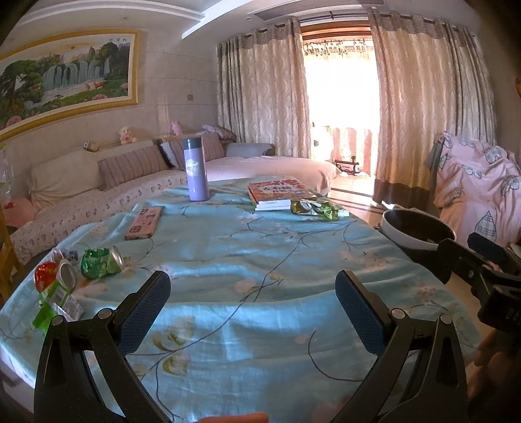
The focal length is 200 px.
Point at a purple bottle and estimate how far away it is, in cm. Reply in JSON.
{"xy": [192, 146], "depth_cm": 54.4}
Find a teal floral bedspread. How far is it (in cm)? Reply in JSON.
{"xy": [252, 329], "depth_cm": 19.8}
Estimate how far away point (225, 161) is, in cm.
207.3
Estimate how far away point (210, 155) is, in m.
2.251
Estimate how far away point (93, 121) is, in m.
1.452
